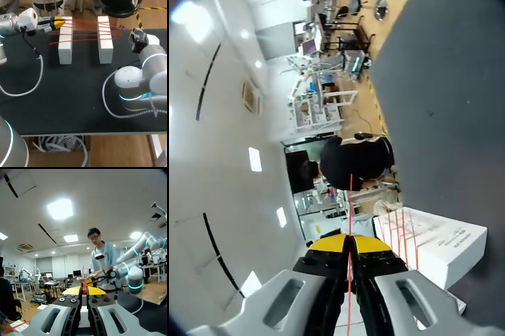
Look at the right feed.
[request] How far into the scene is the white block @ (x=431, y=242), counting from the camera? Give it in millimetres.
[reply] 176 millimetres.
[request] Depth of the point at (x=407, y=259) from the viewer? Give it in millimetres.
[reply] 214 millimetres.
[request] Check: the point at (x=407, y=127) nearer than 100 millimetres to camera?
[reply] Nope.
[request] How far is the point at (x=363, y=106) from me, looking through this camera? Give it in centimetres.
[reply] 260.5 centimetres.
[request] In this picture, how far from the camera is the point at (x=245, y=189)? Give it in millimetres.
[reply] 2610 millimetres.
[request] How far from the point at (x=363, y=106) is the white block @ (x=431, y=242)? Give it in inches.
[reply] 109.0 inches.
